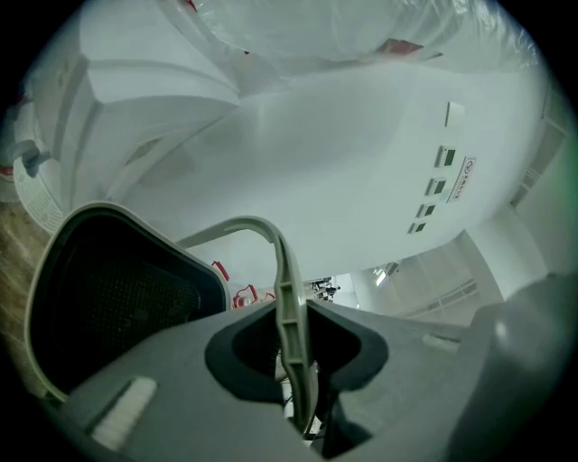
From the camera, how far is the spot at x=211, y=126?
24.3 cm.

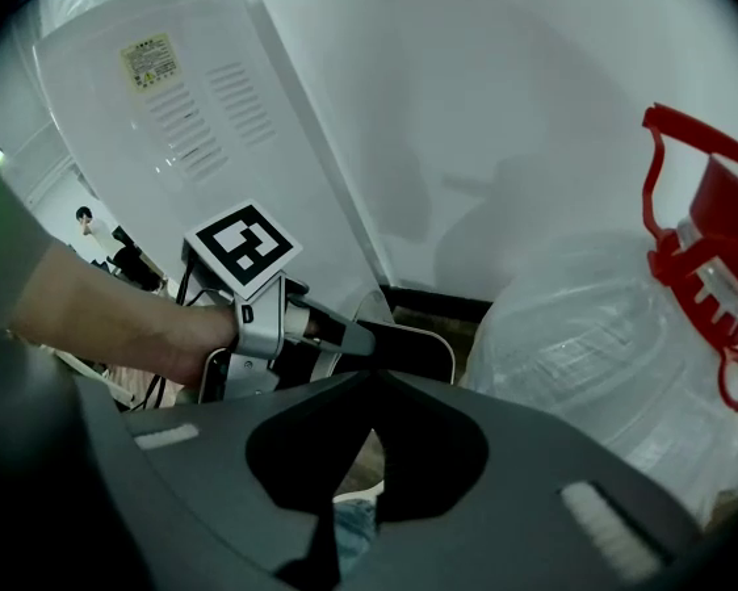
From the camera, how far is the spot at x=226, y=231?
12.2 cm.

